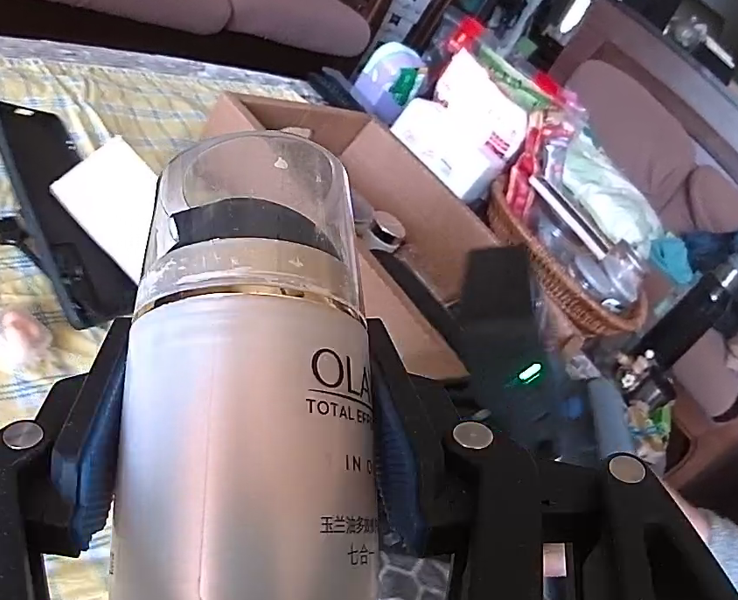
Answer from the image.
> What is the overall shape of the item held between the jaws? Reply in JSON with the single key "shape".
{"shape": "cylinder"}
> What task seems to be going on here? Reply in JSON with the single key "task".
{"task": "gripping an Olay bottle with a two-jaw gripper"}
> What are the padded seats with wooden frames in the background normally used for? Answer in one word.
Sitting
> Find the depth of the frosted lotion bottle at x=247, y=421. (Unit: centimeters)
8.7
